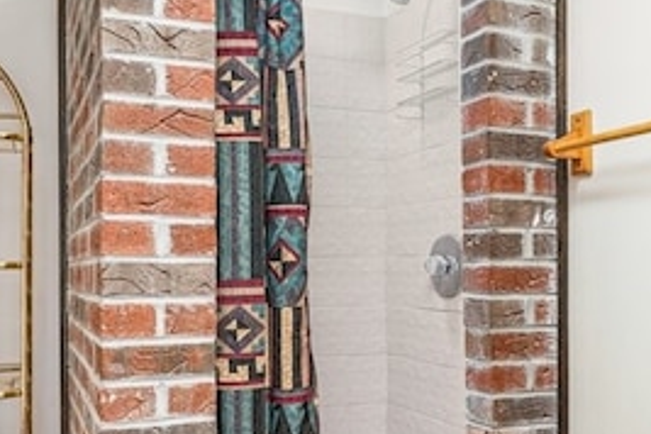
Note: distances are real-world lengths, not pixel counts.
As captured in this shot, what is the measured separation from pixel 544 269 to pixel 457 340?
489 millimetres

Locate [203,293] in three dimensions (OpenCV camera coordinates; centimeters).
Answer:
(-23, 14, 127)

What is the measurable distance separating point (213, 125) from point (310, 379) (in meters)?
0.59

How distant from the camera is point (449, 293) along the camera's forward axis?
2163mm

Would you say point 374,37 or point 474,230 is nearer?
point 474,230

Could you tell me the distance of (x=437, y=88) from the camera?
7.63 ft

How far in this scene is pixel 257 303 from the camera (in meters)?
1.40

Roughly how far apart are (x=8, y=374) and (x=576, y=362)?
1.58 m

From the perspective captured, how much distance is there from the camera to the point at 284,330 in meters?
1.48

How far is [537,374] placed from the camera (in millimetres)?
1719

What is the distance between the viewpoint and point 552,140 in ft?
5.87

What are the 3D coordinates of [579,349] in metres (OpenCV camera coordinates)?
(0.61, 0.33, 1.72)

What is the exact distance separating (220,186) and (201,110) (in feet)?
0.53

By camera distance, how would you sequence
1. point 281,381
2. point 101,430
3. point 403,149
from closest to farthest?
point 101,430
point 281,381
point 403,149

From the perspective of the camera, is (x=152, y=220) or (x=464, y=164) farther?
(x=464, y=164)

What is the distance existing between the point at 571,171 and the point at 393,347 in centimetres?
98

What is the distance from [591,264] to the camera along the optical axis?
171 cm

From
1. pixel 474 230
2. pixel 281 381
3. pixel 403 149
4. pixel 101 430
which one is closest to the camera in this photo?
pixel 101 430

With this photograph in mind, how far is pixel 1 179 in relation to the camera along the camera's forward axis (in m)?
2.02

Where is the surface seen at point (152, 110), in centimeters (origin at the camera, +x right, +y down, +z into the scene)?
(-31, -19, 125)

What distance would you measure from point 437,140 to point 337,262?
54 centimetres

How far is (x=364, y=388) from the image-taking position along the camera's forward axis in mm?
2480

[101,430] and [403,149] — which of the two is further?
[403,149]
